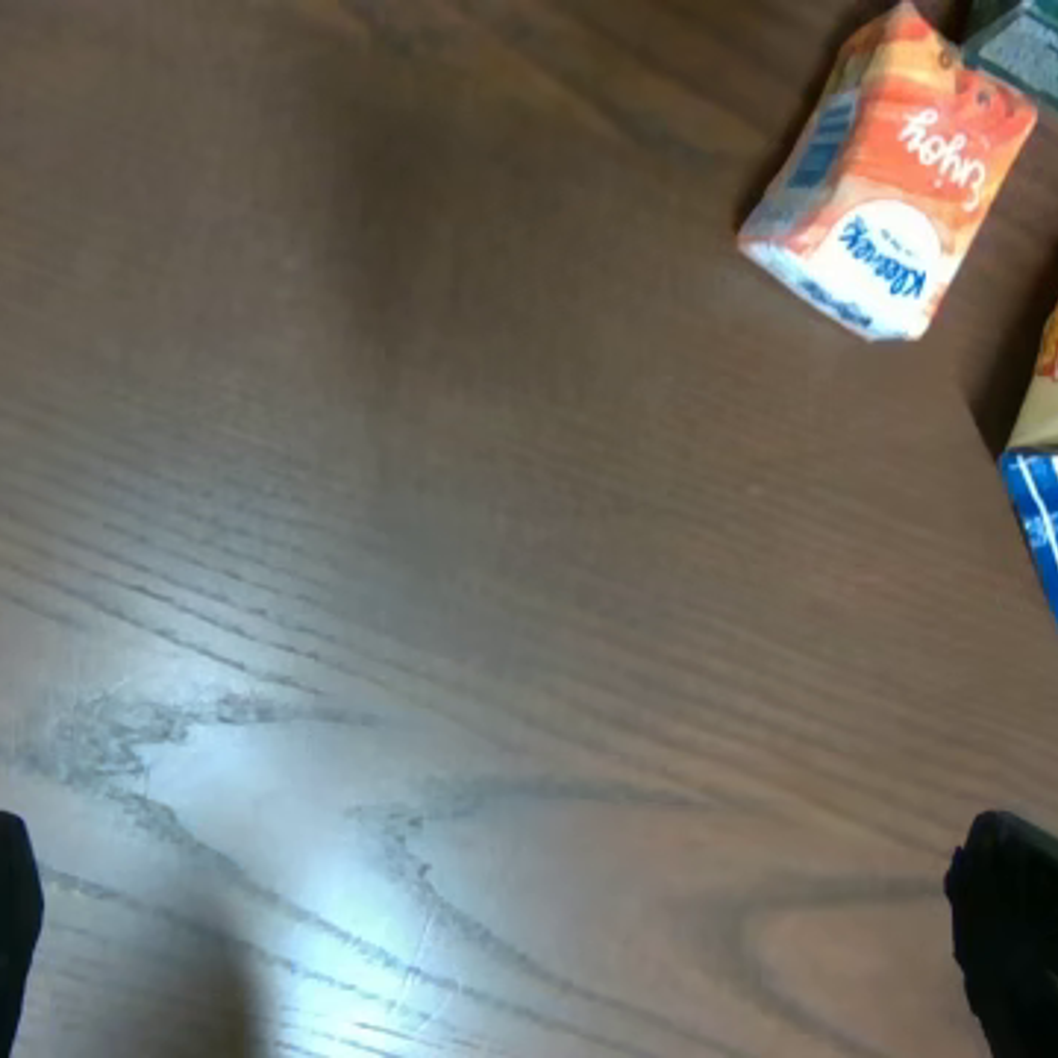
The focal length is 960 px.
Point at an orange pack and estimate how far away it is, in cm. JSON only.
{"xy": [880, 195], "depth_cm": 24.5}
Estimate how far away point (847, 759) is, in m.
0.309
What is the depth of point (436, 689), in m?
0.285
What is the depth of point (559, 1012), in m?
0.307
